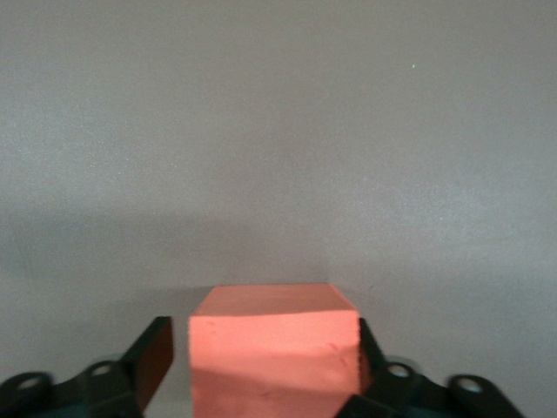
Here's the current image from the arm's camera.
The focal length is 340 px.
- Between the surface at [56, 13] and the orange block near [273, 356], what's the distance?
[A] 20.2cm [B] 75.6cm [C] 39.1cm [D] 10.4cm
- A
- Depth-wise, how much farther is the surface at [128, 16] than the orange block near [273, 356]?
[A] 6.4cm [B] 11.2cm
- A
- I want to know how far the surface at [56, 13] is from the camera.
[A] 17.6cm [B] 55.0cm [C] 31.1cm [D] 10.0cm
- A
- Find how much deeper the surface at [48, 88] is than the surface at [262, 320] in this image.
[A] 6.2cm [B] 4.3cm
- A
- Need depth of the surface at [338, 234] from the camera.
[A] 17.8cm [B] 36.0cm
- A
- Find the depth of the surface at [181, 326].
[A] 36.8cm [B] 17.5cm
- B
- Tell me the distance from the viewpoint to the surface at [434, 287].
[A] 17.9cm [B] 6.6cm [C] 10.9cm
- A
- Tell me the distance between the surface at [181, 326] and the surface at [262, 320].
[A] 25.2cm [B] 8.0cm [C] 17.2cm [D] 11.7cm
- B
